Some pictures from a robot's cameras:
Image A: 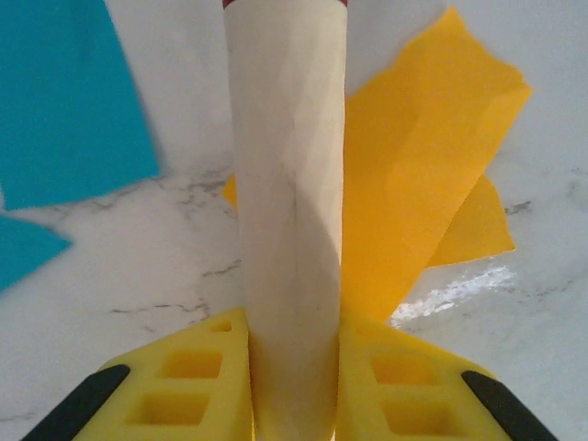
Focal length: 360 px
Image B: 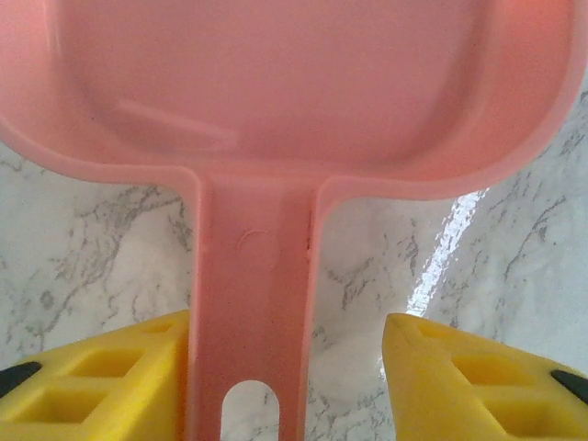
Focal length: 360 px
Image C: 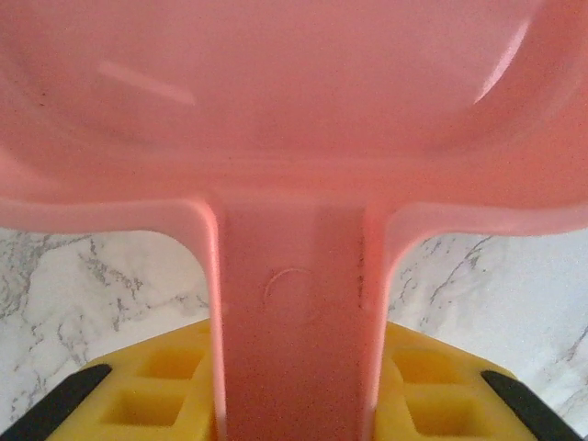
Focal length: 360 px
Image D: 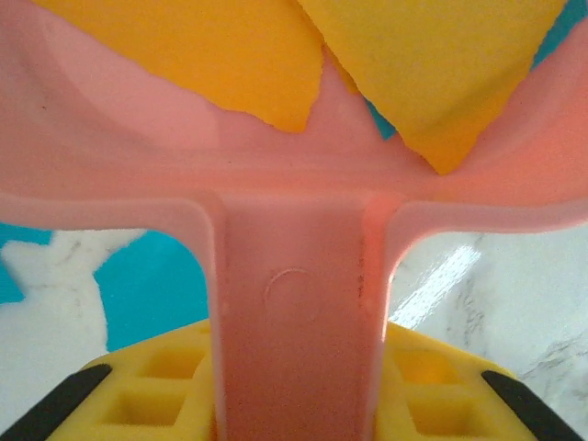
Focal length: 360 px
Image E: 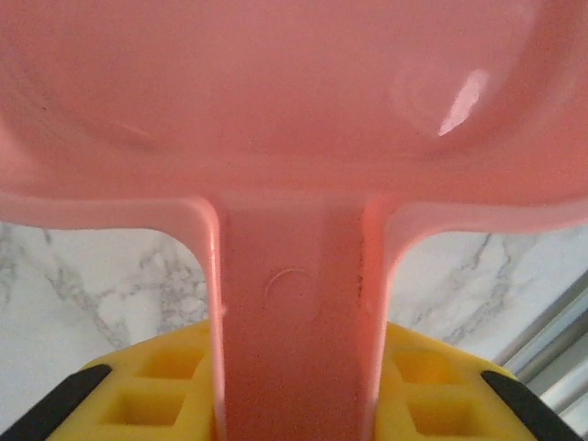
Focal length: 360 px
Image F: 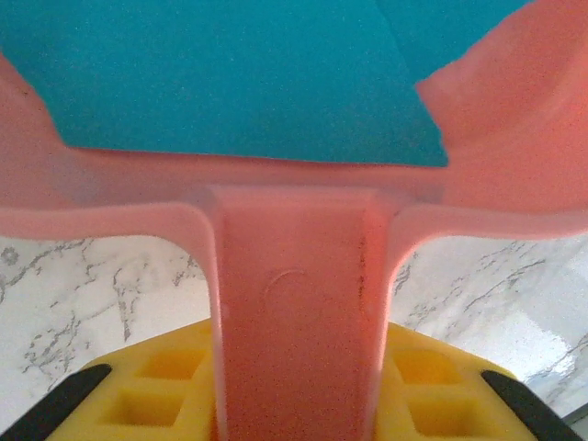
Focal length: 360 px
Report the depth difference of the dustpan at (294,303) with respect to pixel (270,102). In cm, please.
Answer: Approximately -2.6 centimetres
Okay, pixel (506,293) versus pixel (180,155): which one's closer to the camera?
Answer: Pixel (180,155)
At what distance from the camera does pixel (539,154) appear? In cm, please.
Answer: Approximately 7.8 centimetres
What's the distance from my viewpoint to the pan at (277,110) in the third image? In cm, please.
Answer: Approximately 8.6 centimetres
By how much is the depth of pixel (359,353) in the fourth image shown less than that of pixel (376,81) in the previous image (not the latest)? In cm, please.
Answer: 2.1 centimetres
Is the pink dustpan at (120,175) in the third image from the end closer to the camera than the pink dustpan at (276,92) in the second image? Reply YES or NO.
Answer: YES
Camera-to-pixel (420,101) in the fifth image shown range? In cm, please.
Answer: Approximately 7.9 centimetres
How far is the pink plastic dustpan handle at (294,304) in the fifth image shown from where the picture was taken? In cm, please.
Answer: Approximately 5.4 centimetres
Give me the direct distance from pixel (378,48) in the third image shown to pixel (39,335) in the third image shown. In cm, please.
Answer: Approximately 12.6 centimetres
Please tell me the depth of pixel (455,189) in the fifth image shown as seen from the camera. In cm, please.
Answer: Approximately 6.4 centimetres
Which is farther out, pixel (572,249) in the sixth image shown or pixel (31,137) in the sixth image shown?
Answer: Pixel (572,249) in the sixth image shown
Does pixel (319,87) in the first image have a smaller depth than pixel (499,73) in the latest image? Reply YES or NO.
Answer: YES
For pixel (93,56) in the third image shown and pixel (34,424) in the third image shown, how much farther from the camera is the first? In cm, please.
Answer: Approximately 2.6 centimetres
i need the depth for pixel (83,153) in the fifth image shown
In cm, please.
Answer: Approximately 7.1 centimetres
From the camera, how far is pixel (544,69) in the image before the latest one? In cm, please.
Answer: Approximately 7.4 centimetres
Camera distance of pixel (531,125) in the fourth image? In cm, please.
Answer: Approximately 7.3 centimetres
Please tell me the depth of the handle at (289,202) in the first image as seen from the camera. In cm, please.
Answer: Approximately 6.2 centimetres
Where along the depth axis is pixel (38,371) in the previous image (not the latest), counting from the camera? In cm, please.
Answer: Approximately 17.1 centimetres
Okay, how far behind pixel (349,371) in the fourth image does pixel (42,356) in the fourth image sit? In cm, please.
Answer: Approximately 12.6 centimetres
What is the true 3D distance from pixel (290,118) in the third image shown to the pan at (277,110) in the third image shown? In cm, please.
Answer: Approximately 0.4 centimetres
